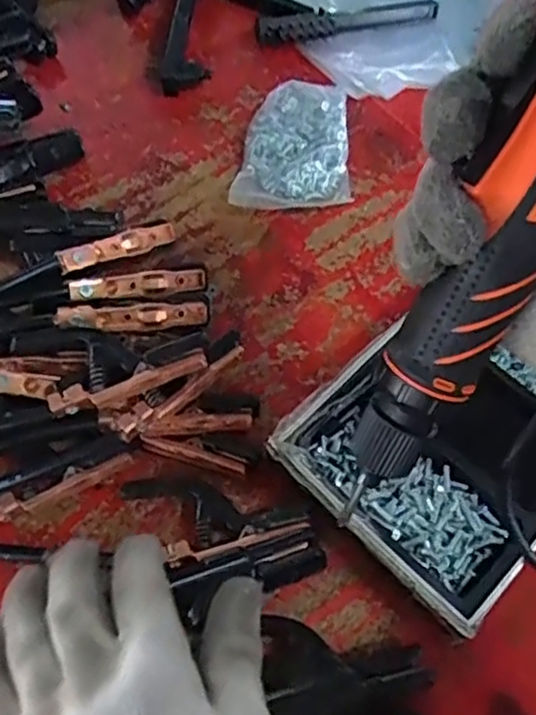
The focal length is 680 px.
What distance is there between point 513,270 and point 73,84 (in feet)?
1.573

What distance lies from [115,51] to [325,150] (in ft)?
0.711

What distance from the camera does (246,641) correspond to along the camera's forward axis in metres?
0.306

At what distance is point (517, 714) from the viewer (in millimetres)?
379

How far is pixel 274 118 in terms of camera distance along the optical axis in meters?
0.557

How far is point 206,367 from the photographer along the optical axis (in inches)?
16.55

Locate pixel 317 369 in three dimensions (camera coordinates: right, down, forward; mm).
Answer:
(35, 9, 481)

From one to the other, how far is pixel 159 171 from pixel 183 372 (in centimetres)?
21.7

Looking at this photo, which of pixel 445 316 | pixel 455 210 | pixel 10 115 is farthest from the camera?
pixel 10 115

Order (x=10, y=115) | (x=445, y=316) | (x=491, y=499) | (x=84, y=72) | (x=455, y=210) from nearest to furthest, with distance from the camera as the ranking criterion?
1. (x=455, y=210)
2. (x=445, y=316)
3. (x=491, y=499)
4. (x=10, y=115)
5. (x=84, y=72)

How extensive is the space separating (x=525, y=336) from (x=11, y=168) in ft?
1.327

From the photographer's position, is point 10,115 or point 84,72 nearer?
point 10,115

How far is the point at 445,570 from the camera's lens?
39.5 cm

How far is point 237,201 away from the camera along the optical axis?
526mm

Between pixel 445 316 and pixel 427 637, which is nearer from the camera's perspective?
pixel 445 316

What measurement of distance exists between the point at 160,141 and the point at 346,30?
0.209 m

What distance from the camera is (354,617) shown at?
0.402 m

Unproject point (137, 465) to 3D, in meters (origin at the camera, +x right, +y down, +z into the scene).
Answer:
(-0.085, 0.070, 0.439)

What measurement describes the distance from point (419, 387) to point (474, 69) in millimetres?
120

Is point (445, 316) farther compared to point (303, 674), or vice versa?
point (303, 674)

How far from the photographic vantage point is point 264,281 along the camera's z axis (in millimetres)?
510

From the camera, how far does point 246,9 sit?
24.93 inches

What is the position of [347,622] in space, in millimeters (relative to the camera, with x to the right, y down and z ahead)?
(47, 157, 400)
